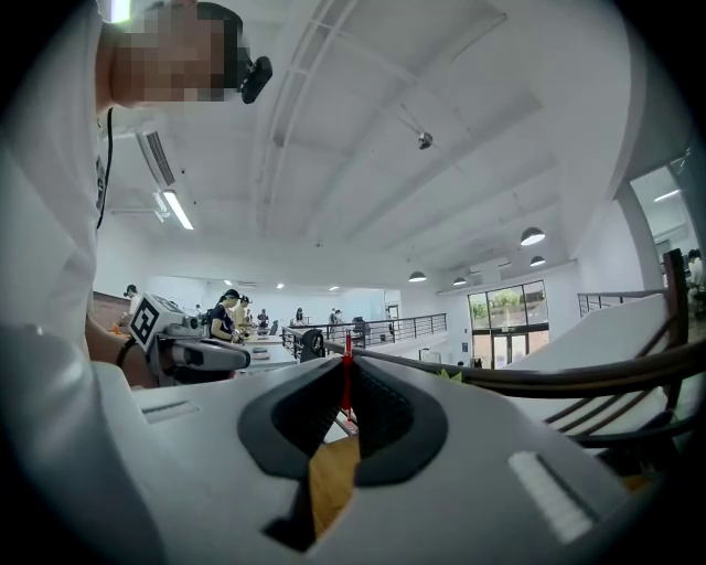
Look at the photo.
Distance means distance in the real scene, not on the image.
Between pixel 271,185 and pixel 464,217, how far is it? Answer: About 507.5 centimetres.
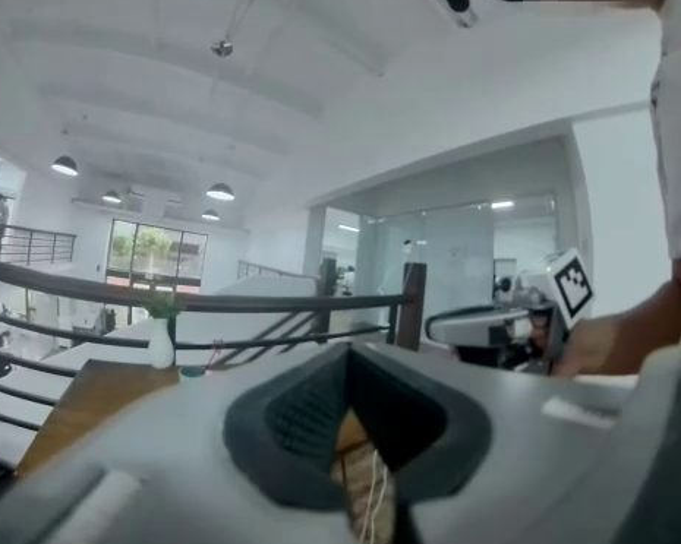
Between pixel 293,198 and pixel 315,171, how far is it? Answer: About 87.9 centimetres.
